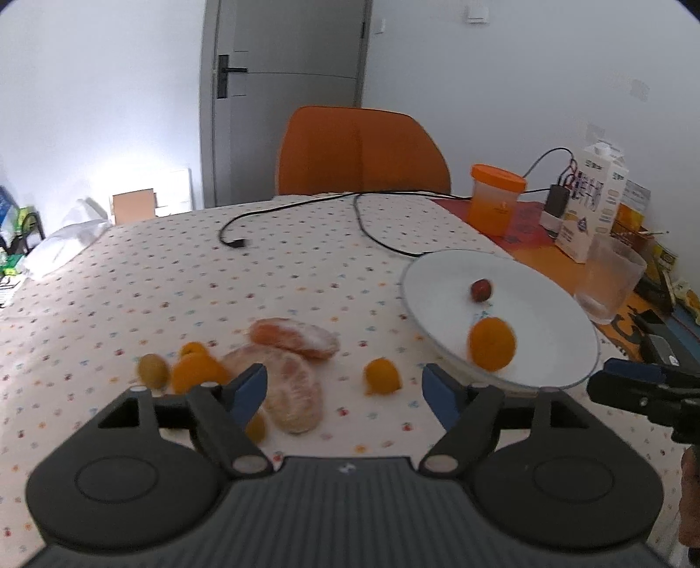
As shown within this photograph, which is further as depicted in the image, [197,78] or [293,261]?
[197,78]

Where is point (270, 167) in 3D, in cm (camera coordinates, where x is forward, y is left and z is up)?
(162.2, 40.8, 66.4)

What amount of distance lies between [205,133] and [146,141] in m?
0.313

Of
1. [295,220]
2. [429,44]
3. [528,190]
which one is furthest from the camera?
[429,44]

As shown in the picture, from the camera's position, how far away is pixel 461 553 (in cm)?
3.4

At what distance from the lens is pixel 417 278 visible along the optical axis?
30.5cm

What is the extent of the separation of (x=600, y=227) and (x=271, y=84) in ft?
5.099

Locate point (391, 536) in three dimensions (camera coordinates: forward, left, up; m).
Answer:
(0.039, -0.007, -0.037)

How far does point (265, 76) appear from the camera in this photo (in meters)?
1.329

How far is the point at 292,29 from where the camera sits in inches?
48.31

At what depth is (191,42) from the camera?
107.0 centimetres

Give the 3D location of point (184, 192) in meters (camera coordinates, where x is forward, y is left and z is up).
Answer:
(1.475, 0.832, 0.513)

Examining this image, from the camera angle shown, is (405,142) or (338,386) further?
(405,142)

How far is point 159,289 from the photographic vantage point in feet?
1.000

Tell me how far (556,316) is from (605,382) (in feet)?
0.542

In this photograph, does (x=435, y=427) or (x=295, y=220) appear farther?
(x=295, y=220)

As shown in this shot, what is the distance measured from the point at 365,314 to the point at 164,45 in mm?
1635

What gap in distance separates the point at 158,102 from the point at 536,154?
1607 millimetres

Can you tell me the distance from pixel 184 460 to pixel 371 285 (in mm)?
302

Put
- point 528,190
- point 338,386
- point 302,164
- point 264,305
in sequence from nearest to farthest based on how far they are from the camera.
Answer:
point 338,386, point 264,305, point 302,164, point 528,190

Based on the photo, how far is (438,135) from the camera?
1.171m

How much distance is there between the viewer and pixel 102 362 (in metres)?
0.214

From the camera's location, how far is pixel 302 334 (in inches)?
9.02
